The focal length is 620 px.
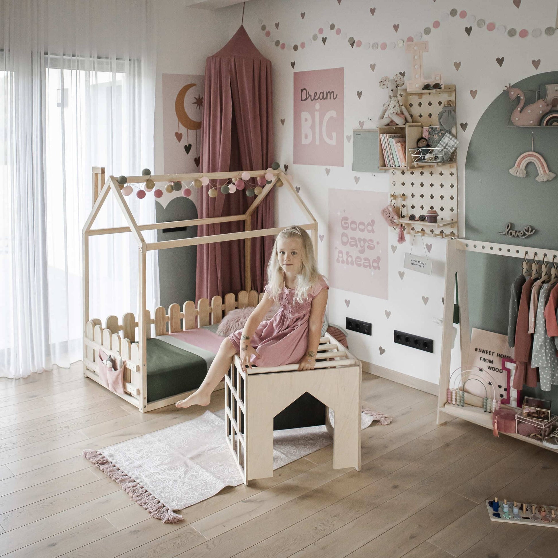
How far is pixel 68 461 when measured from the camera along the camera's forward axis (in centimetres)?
275

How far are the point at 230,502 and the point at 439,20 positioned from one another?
2.52 meters

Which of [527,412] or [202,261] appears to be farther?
[202,261]

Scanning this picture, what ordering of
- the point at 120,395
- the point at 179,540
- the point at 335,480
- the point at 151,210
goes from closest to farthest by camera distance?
the point at 179,540 → the point at 335,480 → the point at 120,395 → the point at 151,210

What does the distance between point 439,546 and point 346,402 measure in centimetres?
66

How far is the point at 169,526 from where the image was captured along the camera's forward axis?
228cm

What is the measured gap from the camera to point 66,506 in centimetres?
239

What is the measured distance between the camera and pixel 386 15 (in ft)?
11.2

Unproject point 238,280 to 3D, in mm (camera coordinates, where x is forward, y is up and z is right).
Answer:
(4383, -7, -288)

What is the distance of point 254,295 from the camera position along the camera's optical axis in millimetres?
4273

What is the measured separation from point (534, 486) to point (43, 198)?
298cm

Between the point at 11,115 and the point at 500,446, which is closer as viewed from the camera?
the point at 500,446

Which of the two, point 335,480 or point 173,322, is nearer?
point 335,480

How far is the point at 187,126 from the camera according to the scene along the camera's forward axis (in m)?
4.21

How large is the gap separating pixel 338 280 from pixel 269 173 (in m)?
0.82

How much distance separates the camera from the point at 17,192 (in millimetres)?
3564

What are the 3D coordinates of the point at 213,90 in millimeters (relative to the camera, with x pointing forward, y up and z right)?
(4066, 1231, -430)

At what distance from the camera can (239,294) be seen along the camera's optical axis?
4.23 meters

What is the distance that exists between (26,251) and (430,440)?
2.49 m

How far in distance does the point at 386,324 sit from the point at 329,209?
816 mm

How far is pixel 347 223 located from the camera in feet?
12.7

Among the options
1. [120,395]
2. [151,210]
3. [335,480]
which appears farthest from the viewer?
[151,210]

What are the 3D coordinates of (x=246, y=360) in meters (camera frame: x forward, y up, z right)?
(2.60, -0.34, -0.13)
